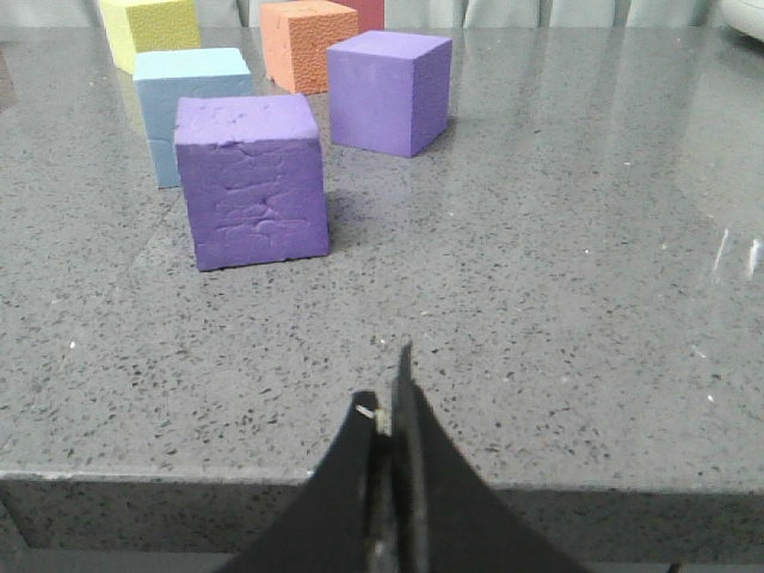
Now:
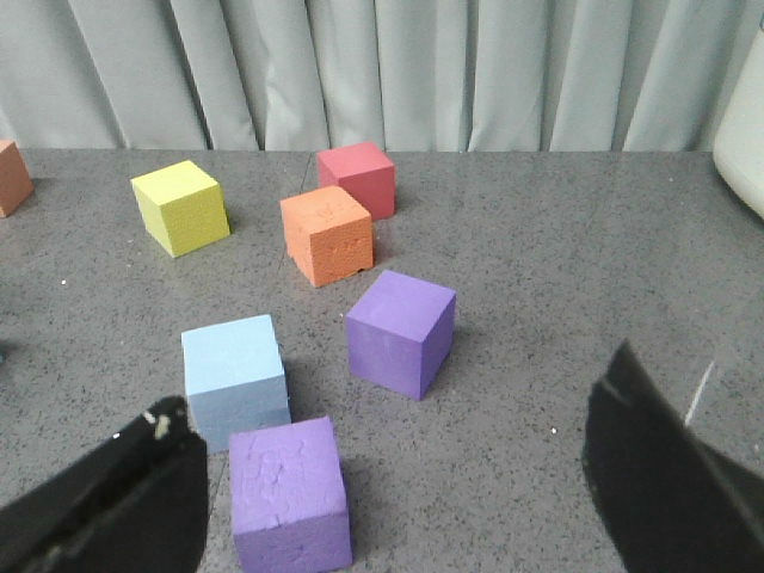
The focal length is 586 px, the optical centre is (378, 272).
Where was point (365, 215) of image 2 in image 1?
[352, 11]
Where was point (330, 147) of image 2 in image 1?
hidden
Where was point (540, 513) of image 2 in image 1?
[553, 222]
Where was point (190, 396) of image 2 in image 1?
[137, 84]
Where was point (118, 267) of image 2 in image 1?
[80, 85]
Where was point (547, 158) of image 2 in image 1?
[547, 30]
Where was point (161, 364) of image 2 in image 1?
[117, 138]
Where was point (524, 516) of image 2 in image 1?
[535, 224]
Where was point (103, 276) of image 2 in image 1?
[62, 90]
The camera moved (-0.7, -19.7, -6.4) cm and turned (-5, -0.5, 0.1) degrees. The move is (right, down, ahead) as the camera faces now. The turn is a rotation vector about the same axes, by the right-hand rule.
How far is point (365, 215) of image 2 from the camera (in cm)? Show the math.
In image 1: (352, 11)
Lens distortion: small
Without the rotation = (352, 11) rotated by (5, 0.5, -0.1) degrees = (356, -53)
Disparity in y = -53 − 215 = -268 px
Pixels from centre = -53 − 272 = -325 px
Depth = (focal length × move down − pixels from centre × move ahead) / disparity = (586 × (-19.7) − (-325) × (-6.4)) / (-268) = (-11544.2 − 2080) / (-268) = -13624.2 / (-268) = 50.8 cm
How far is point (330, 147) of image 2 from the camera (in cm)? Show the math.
In image 1: hidden, so can't triangulate
Estimated depth ≈ 74.9 cm
